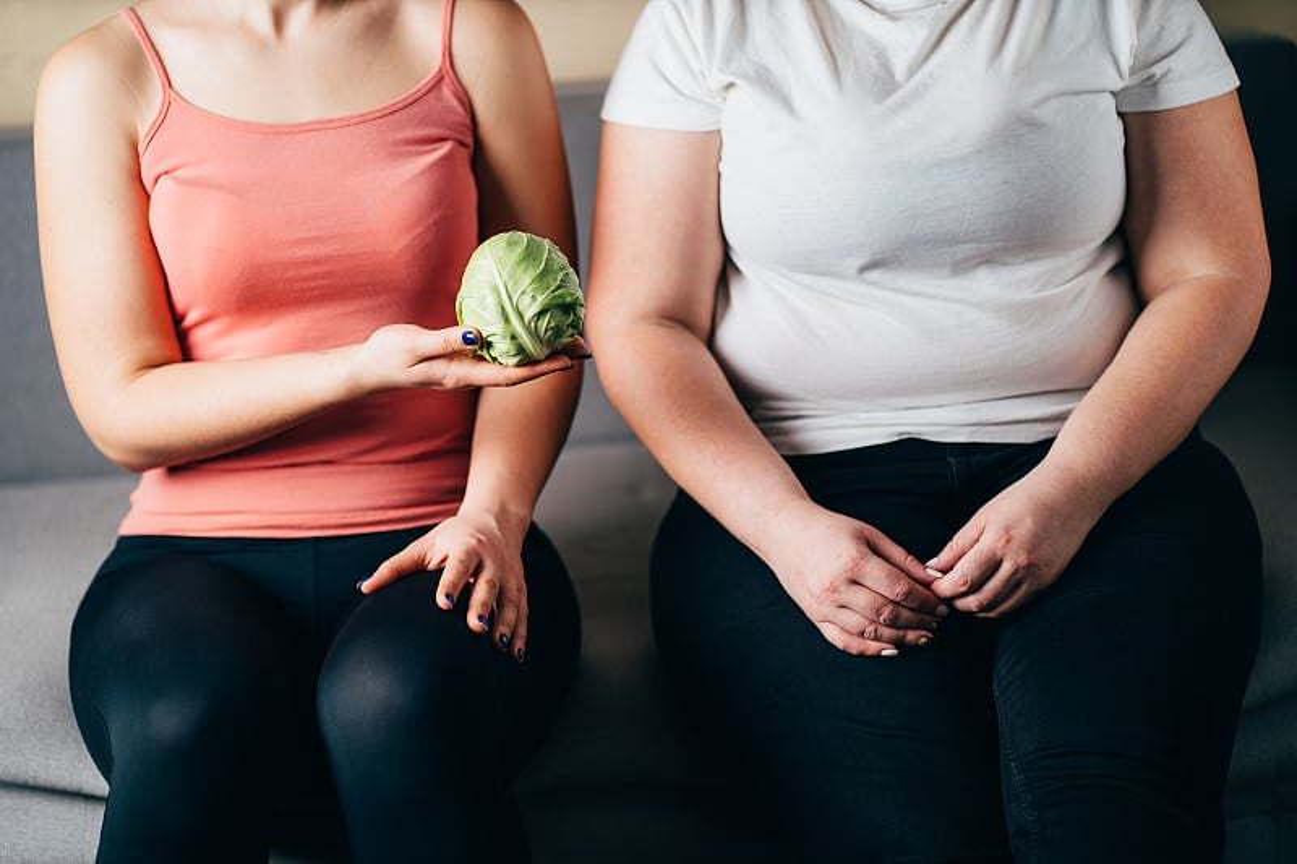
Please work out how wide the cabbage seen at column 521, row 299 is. Just about 0.11 m.
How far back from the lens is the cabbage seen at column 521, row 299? 1.70 m.
